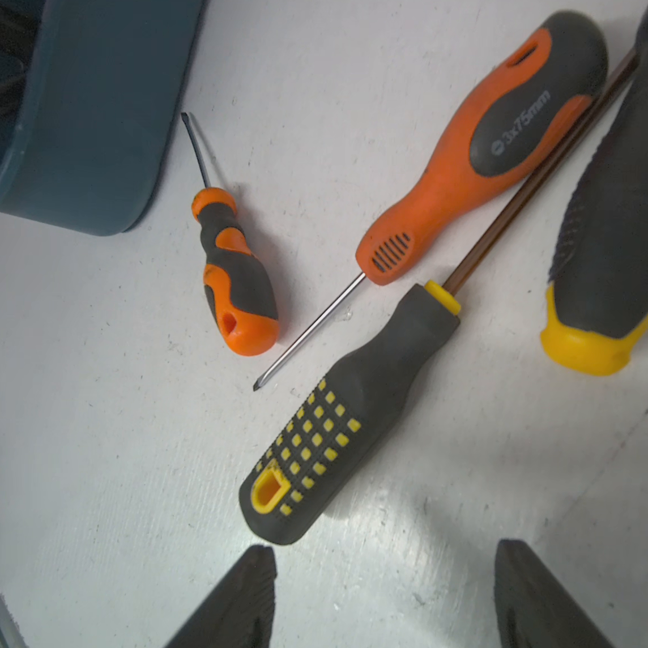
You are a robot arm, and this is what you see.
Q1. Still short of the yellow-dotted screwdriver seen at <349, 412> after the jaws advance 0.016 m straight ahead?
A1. Yes.

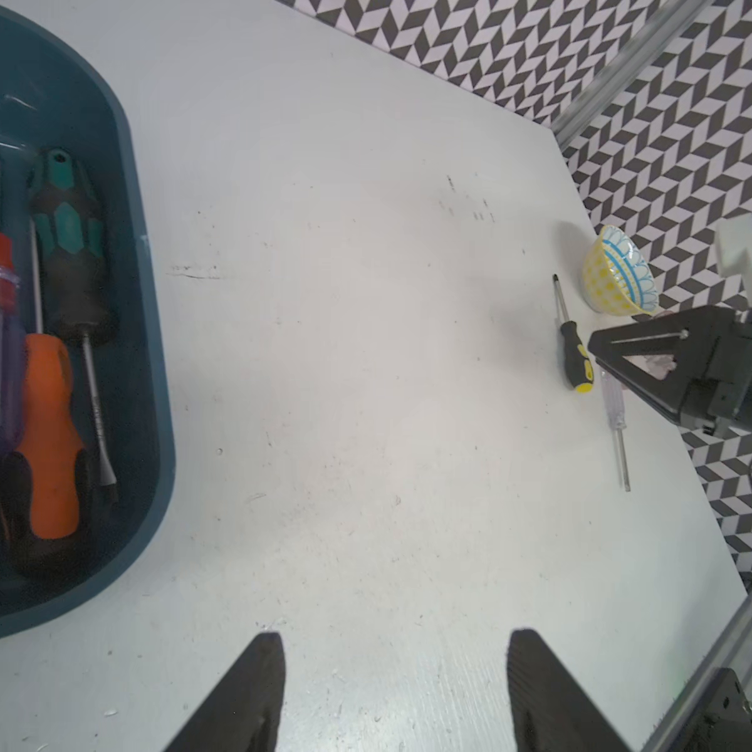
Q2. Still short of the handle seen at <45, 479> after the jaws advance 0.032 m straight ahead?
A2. Yes.

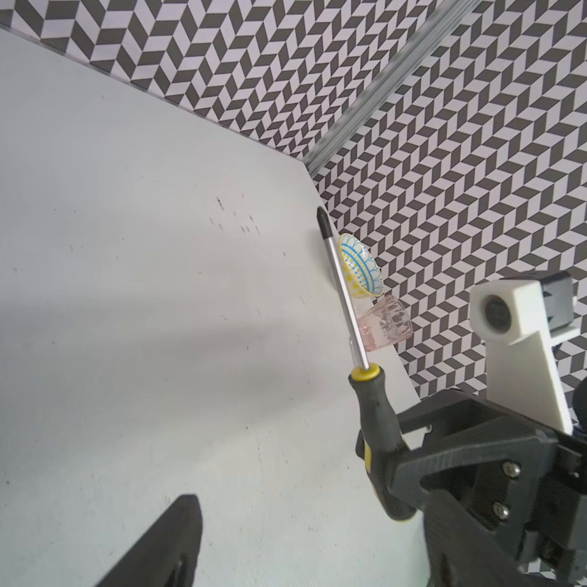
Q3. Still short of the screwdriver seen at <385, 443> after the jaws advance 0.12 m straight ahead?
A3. No.

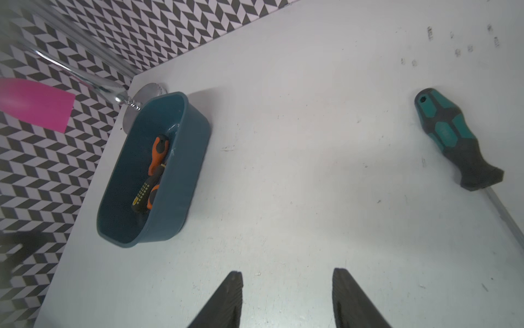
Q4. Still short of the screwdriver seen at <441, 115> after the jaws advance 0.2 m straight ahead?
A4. No.

